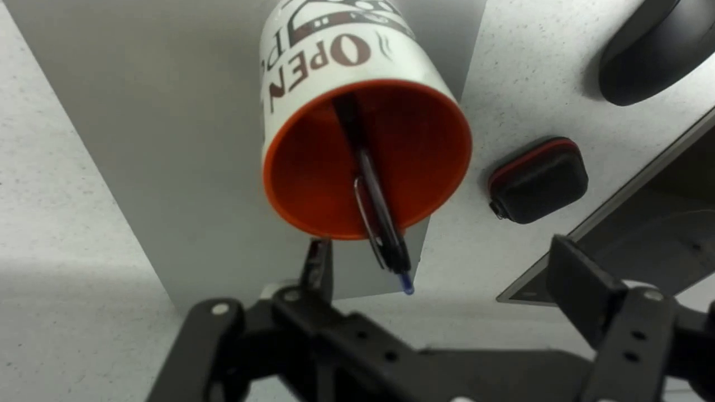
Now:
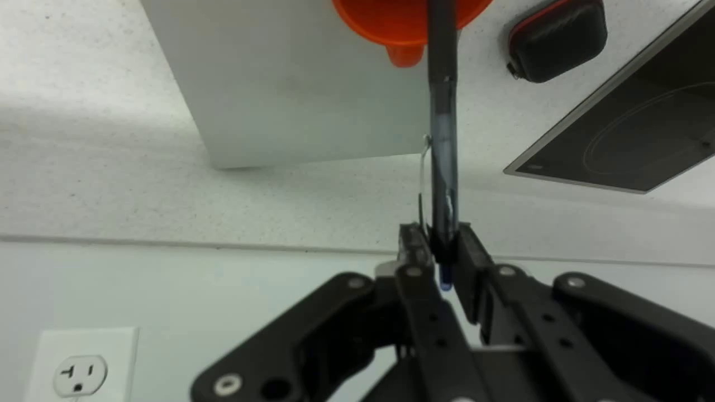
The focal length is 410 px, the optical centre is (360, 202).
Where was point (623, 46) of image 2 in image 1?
[606, 181]
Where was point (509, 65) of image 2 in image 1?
[492, 204]
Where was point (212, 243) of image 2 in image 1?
out of view
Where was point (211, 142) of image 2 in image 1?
[176, 292]
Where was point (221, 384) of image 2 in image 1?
on the gripper
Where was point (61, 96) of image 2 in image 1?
[10, 254]
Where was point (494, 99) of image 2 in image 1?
[479, 235]
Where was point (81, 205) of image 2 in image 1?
[18, 374]
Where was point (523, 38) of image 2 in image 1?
[502, 185]
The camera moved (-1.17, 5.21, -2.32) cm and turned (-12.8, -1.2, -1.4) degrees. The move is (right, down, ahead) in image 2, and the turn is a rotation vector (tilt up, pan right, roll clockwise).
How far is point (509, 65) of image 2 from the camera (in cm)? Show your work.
Match in image 1: (492, 204)
Lens distortion: small
Corrected for the turn = (492, 204) rotated by (12.8, 1.2, 1.4) degrees = (506, 114)
Shift in y = 114 - 65 = 49 px
Pixels from centre = 114 - 202 = -88 px
Depth = (focal length * move down - pixels from centre * move ahead) / shift = (410 * 5.21 - (-88) * (-2.32)) / 49 = (2136.1 - 204.16) / 49 = 1931.94 / 49 = 39.4 cm
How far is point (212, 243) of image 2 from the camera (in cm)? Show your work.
Match in image 1: out of view, so can't triangulate
Depth ≈ 40.9 cm
